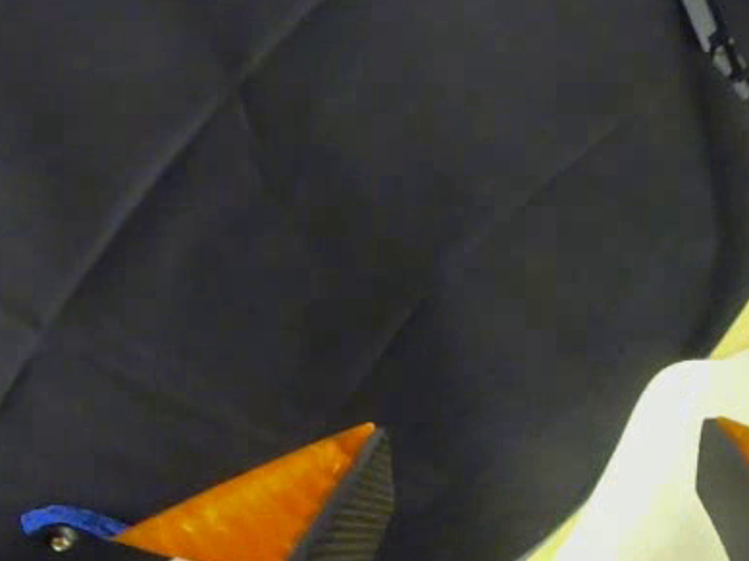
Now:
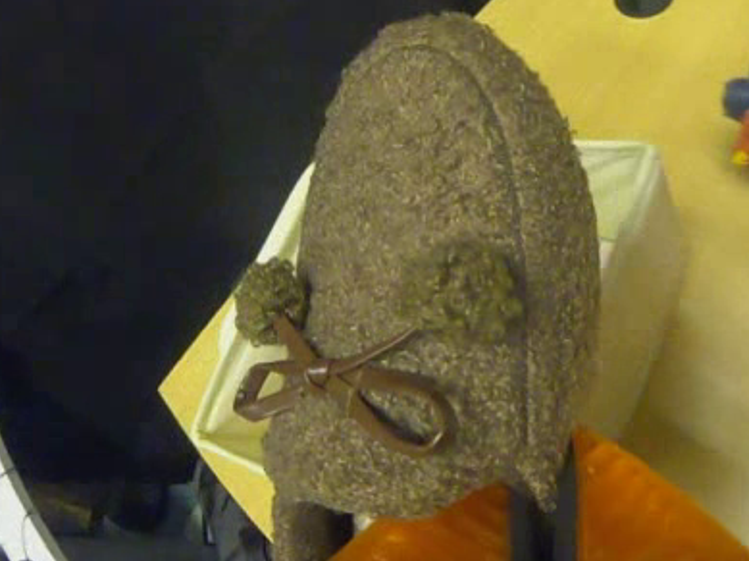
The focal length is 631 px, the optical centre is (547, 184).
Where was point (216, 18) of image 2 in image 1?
[474, 193]
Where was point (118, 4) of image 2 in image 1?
[358, 173]
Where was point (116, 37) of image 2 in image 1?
[355, 213]
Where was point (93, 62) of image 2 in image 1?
[326, 243]
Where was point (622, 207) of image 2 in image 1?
out of view
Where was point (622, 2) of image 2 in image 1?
out of view
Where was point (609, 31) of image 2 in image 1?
out of view
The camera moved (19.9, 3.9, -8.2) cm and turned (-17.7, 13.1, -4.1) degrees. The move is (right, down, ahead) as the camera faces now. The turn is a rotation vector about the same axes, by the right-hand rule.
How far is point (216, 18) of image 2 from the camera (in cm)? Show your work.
Same point in image 1: (474, 193)
Lens distortion: too large to triangulate
Depth: about 70.5 cm
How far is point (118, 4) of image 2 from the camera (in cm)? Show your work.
Same point in image 1: (358, 173)
Lens distortion: too large to triangulate
Depth: about 59.1 cm
